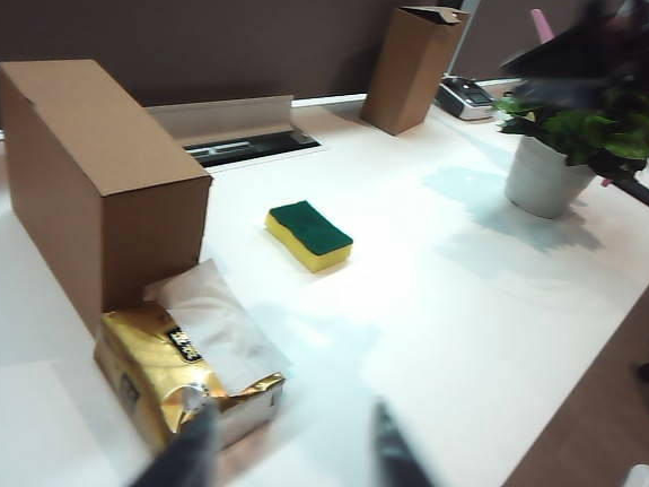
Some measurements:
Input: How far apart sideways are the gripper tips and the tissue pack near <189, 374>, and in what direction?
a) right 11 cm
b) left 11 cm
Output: b
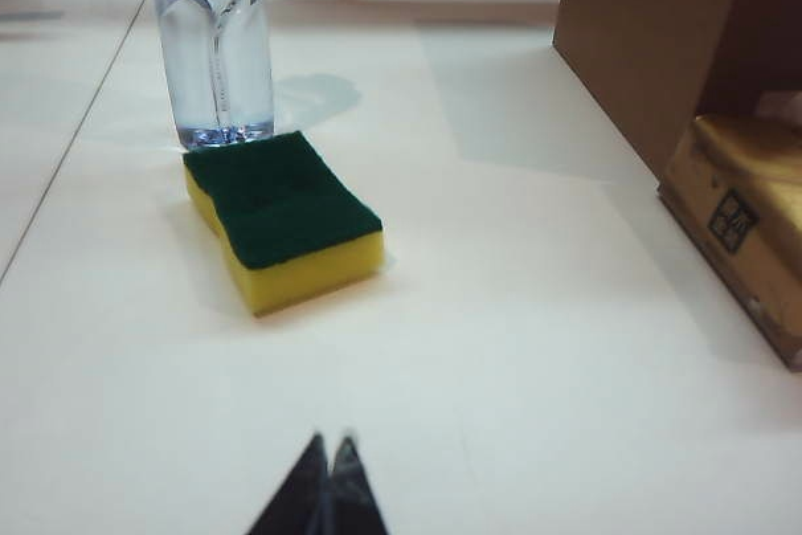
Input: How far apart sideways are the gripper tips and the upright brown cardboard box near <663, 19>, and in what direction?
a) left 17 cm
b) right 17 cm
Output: b
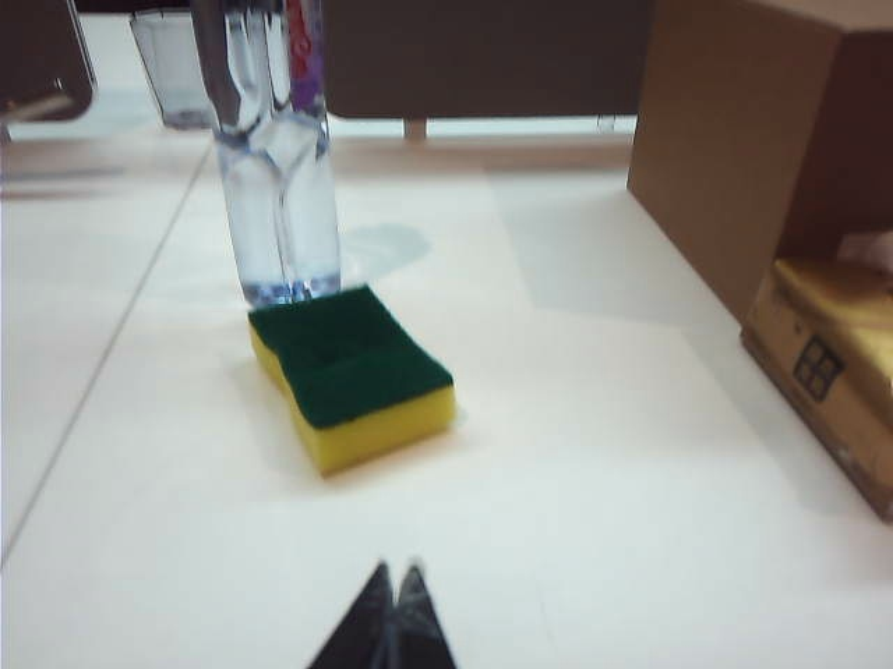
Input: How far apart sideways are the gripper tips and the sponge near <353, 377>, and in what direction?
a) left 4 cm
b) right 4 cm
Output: a
